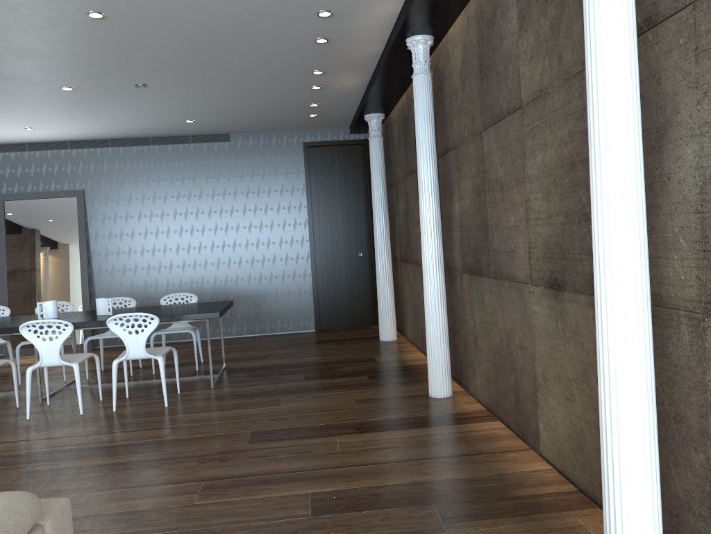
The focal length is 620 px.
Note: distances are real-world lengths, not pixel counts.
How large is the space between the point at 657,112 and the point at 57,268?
27.7 ft

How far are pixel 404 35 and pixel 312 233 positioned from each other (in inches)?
183

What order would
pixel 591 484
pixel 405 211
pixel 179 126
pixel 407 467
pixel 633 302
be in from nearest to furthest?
pixel 633 302 → pixel 591 484 → pixel 407 467 → pixel 405 211 → pixel 179 126

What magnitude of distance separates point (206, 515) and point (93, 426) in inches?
85.6

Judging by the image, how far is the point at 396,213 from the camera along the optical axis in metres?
8.05

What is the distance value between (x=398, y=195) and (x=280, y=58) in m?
2.76

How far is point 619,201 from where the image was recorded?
2009 mm

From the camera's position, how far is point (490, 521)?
110 inches

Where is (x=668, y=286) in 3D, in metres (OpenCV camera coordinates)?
(1.12, 0.07, 2.20)

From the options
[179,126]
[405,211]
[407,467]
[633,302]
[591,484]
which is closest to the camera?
[633,302]

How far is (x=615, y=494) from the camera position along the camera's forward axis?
6.81ft

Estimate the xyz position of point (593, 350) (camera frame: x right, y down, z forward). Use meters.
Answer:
(1.09, 0.38, 2.82)

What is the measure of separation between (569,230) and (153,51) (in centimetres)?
383

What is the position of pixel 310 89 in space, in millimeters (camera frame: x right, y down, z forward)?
(-491, -1946, 6755)

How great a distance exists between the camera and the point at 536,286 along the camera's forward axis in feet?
11.3

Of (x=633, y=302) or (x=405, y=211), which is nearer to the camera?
(x=633, y=302)

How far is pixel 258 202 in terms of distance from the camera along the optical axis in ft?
29.8

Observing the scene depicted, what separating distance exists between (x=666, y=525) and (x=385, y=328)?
5650mm

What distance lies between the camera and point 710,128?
6.33ft

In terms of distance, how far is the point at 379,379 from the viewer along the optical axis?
579 centimetres

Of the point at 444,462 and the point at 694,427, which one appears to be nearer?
the point at 694,427

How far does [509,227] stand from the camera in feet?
12.5

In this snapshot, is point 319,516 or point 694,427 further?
point 319,516
